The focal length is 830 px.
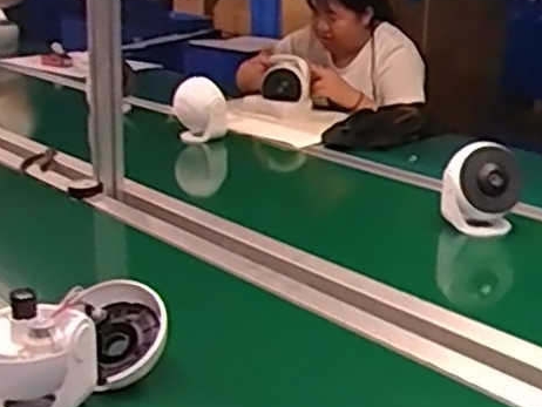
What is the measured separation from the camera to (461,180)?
127.8 cm

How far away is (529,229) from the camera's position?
4.099ft

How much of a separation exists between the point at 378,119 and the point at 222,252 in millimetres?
668

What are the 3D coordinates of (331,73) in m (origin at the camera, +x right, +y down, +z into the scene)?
(0.154, -0.331, 2.095)

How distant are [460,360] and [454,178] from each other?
46.9 cm

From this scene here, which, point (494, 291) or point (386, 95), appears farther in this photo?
point (386, 95)

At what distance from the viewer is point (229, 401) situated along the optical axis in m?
0.827

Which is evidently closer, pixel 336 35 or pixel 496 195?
pixel 496 195

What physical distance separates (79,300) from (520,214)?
0.707 m

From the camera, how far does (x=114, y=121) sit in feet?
4.708

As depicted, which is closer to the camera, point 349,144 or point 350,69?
point 349,144

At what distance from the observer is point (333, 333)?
890 millimetres

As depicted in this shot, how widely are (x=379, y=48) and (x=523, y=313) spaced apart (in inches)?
42.97

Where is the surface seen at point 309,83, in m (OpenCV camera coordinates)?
(0.098, -0.306, 2.112)

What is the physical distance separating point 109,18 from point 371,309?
683mm

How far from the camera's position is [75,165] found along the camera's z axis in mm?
1566

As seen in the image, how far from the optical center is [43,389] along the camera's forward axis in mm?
757

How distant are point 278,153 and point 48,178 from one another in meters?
0.612

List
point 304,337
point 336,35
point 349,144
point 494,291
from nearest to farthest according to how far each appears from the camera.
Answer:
point 304,337 → point 494,291 → point 349,144 → point 336,35

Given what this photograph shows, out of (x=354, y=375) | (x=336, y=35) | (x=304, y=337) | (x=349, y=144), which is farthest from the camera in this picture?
(x=336, y=35)

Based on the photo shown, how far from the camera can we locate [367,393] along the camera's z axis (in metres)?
0.791

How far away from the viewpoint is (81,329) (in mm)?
747

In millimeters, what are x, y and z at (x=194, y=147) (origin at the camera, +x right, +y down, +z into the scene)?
(-172, -126, 1853)
